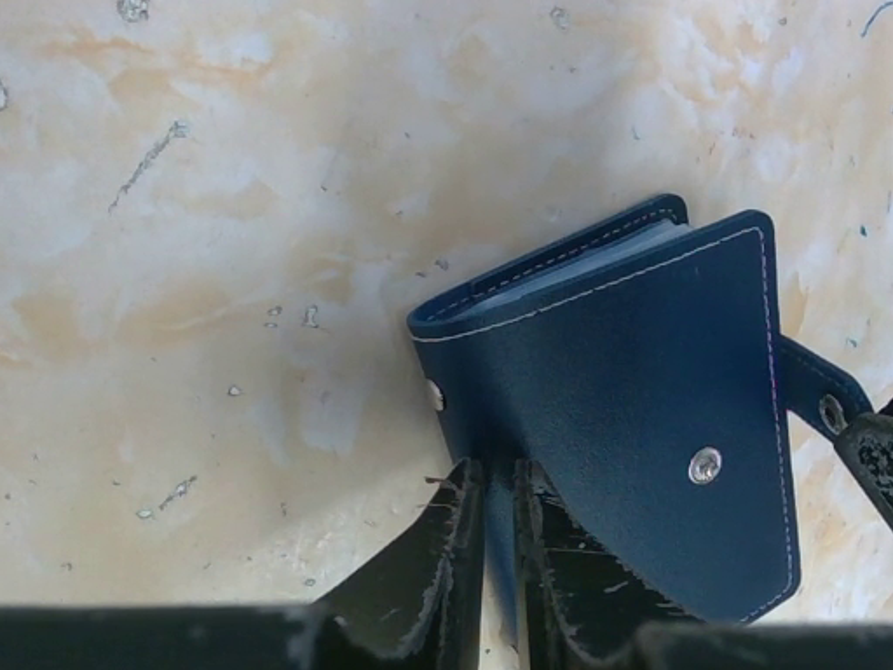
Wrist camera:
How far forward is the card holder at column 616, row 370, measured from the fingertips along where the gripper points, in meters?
0.017 meters.
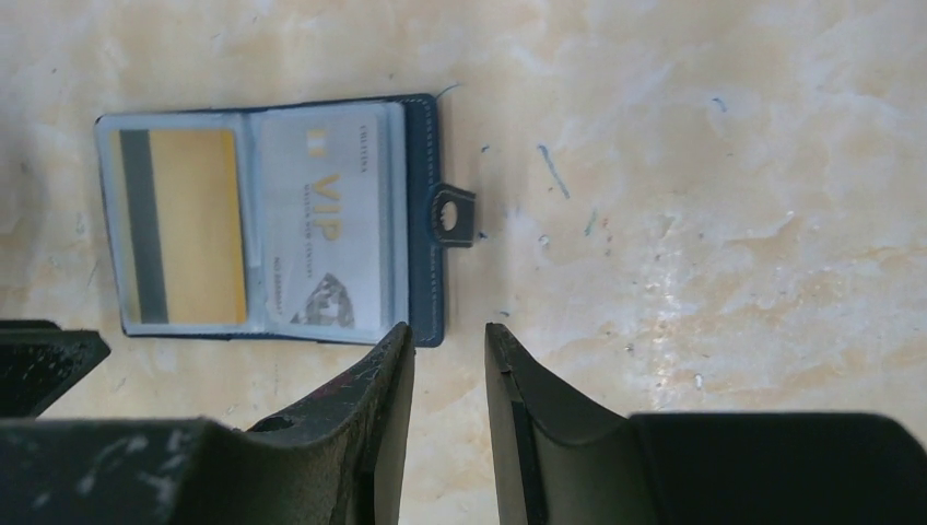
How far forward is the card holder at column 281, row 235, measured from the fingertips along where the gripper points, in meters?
0.058 meters.
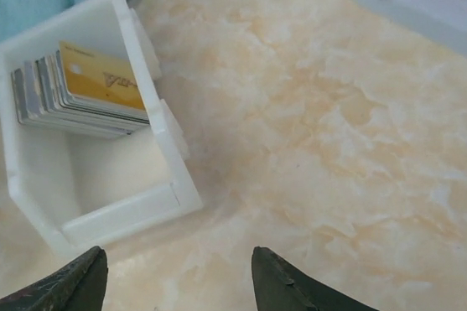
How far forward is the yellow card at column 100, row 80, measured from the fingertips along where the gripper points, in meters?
0.183 meters.
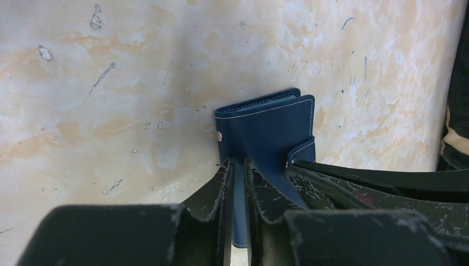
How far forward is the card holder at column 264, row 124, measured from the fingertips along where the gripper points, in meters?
0.021 meters.
